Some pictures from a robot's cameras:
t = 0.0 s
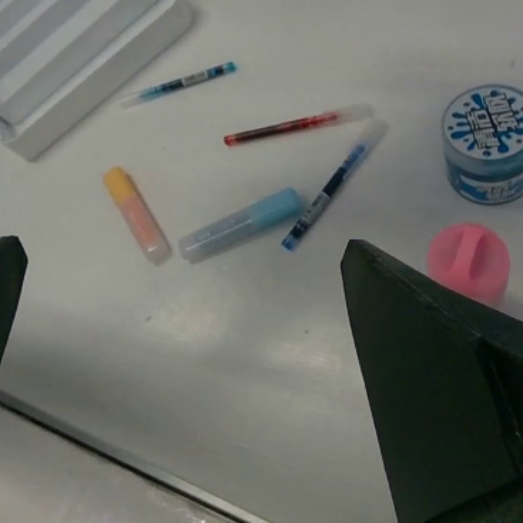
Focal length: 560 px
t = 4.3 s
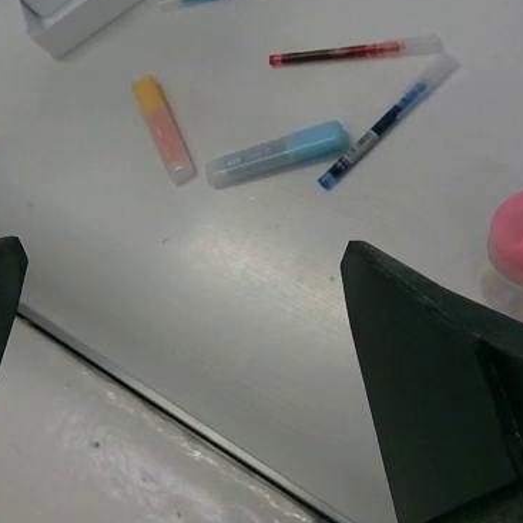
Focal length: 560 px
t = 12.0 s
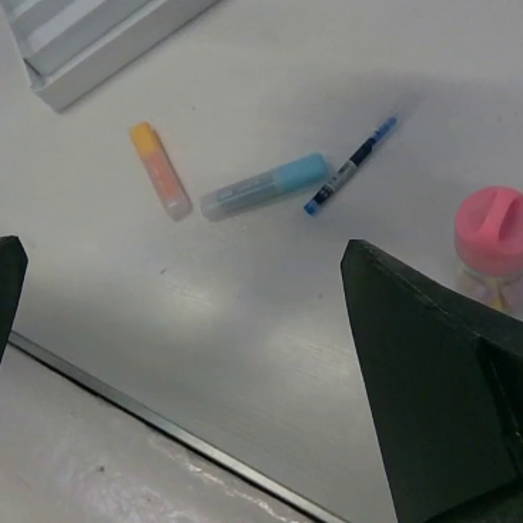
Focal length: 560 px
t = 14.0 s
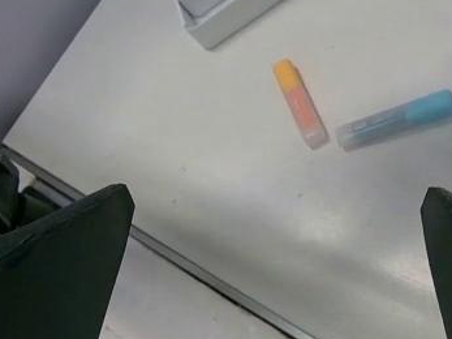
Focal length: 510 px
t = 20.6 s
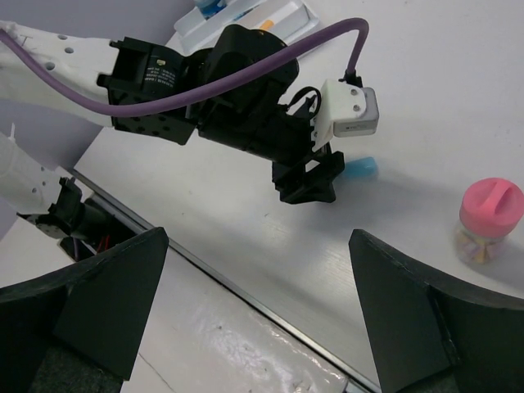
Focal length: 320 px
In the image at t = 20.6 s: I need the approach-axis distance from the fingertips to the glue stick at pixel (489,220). About 6.0 centimetres.
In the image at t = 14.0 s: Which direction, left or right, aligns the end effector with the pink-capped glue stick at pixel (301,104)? Right.
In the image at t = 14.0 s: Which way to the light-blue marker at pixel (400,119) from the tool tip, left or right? Right.
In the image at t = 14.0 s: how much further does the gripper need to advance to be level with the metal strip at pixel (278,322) About 8.2 centimetres.
